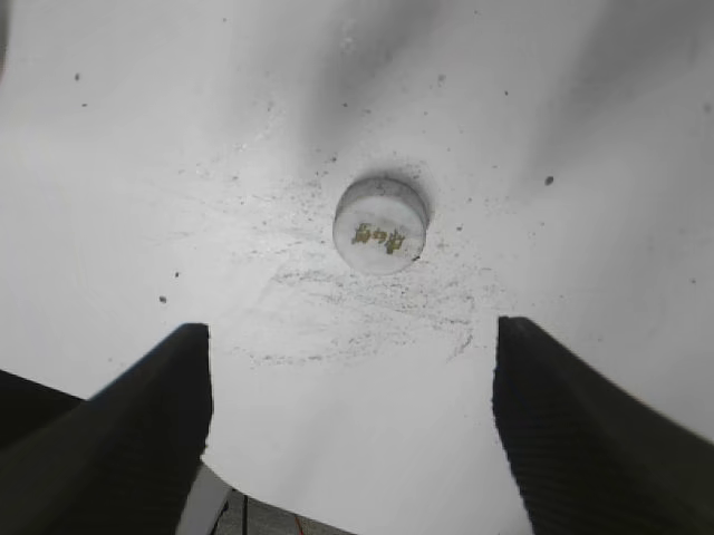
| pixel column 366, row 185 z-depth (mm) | 169 |
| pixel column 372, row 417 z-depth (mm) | 226 |
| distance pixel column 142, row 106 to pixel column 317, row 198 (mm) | 60 |
